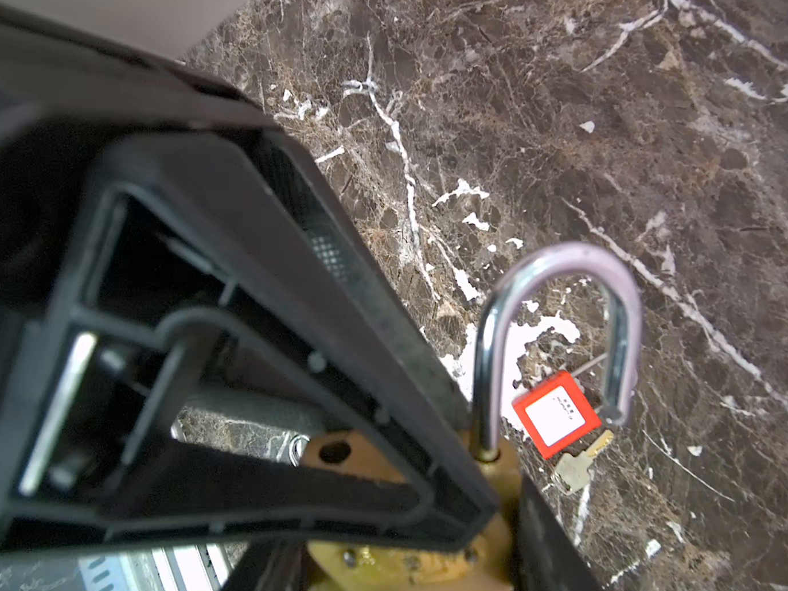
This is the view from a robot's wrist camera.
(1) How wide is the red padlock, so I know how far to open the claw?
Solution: roughly 4.5 cm
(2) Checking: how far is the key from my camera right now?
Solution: roughly 27.4 cm
